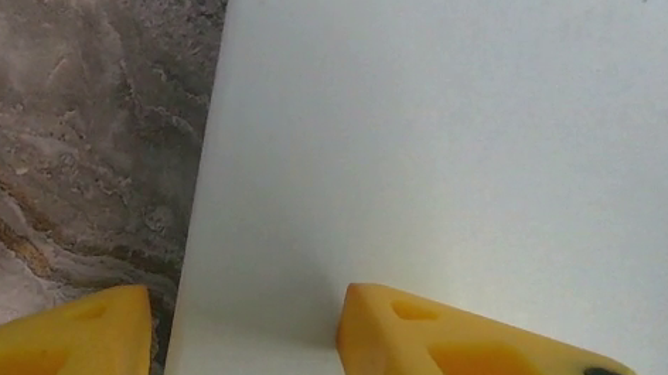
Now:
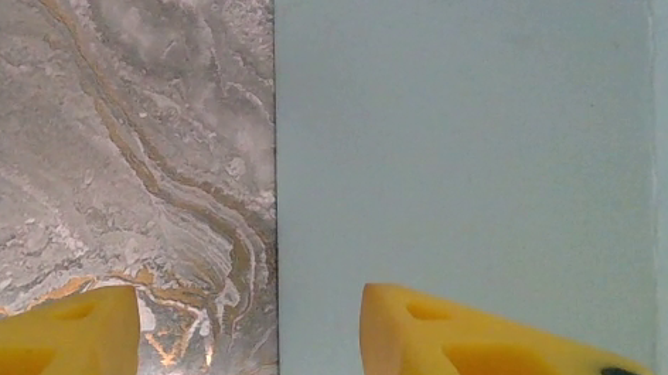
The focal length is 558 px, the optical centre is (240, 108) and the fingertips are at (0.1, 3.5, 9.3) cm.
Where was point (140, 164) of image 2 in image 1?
[22, 241]
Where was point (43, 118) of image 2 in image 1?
out of view
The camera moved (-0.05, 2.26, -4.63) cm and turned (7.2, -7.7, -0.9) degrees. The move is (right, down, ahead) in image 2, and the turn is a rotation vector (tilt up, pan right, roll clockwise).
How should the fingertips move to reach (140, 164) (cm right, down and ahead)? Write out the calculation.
Same point in image 1: (22, 241)
Lens distortion: small
With the camera's turn undone = (22, 241) rotated by (-7.2, 7.7, 0.9) degrees = (96, 307)
Shift in y = 307 - 164 = 143 px
Pixels from centre = 307 - 108 = 199 px
Depth = (focal length * move down - pixels from centre * move ahead) / shift = (558 * 2.26 - 199 * (-4.63)) / 143 = (1261.08 - (-921.37)) / 143 = 2182.45 / 143 = 15.3 cm
Right of the camera = (x - centre x) * depth / focal length = (140 - 240) * 15.3 / 558 = -2.7 cm
Down from the camera = (y - centre y) * depth / focal length = (164 - 108) * 15.3 / 558 = 1.5 cm
Offset = (right, down, depth) - fingertips = (-2.7, 1.5, 15.3) - (0.1, 3.5, 9.3) = (-2.8, -2.0, 6.0) cm
Between the fingers? no
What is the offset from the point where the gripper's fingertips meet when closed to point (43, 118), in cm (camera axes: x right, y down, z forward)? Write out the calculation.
Same point in image 1: out of view, so can't triangulate
Estimated depth: about 13.7 cm
Right of the camera = (x - centre x) * depth / focal length = (43 - 240) * 13.7 / 558 = -4.8 cm
Down from the camera = (y - centre y) * depth / focal length = (118 - 108) * 13.7 / 558 = 0.2 cm
Offset = (right, down, depth) - fingertips = (-4.8, 0.2, 13.7) - (0.1, 3.5, 9.3) = (-4.9, -3.3, 4.4) cm
Between the fingers? no
